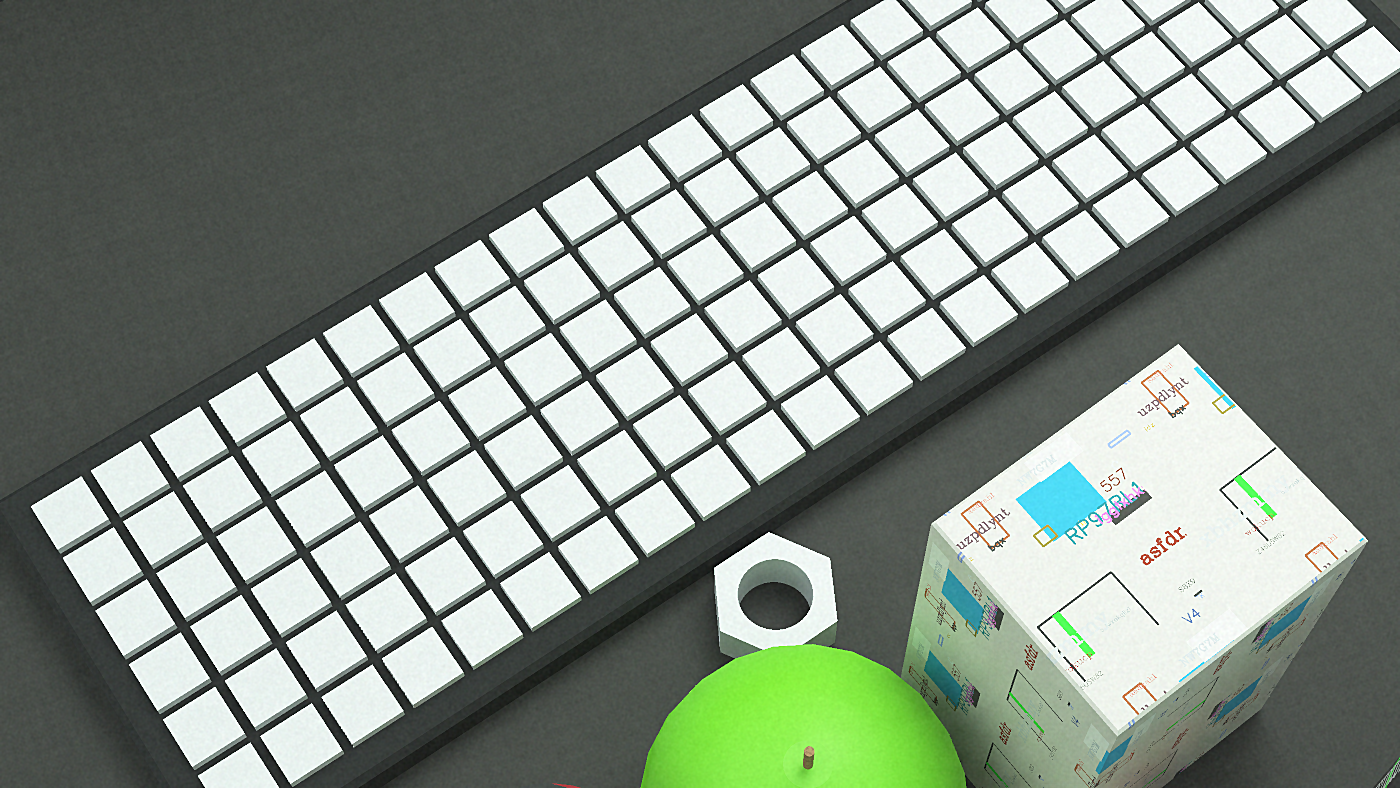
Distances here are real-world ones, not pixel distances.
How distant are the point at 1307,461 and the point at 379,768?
277 mm

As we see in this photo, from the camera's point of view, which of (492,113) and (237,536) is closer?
(237,536)

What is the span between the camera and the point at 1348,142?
0.704m

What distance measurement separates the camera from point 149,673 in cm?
62.7

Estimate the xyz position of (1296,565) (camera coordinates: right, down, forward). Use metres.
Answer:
(0.135, 0.039, 0.526)

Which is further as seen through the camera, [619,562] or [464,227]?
[464,227]

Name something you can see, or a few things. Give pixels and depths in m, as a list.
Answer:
- box (1123, 590): 0.524 m

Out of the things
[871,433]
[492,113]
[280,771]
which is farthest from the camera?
[492,113]

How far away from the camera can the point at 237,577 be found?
2.109ft

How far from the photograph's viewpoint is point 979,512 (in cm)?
53.3

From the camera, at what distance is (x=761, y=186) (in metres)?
0.695

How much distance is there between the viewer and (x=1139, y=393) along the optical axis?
54.6 centimetres

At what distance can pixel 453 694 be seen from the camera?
0.627m

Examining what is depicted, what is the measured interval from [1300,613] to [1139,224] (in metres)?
0.172

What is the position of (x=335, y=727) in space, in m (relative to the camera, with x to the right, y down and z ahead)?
(-0.098, 0.089, 0.623)

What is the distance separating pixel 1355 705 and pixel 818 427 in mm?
166

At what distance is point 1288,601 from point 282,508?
279 mm

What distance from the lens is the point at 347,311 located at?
67.9 centimetres
